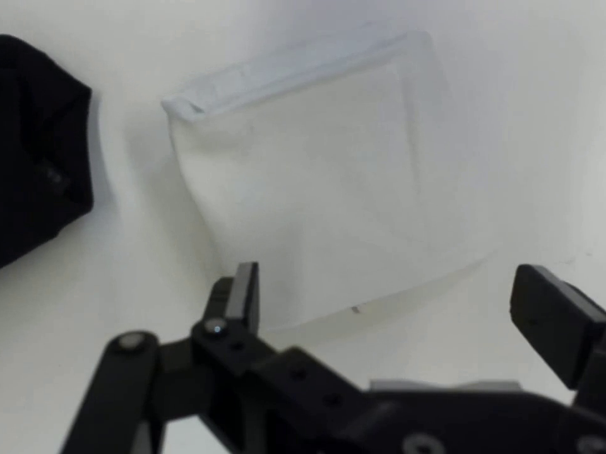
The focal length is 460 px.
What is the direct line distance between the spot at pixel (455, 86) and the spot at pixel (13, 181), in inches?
10.2 inches
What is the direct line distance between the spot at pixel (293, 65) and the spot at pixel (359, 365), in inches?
8.6 inches
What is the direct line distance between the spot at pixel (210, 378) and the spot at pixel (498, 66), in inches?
10.7 inches
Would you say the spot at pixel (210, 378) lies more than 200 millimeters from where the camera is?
No
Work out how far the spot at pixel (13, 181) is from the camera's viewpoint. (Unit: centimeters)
23.0 centimeters
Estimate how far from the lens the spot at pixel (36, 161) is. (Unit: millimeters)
241 millimeters
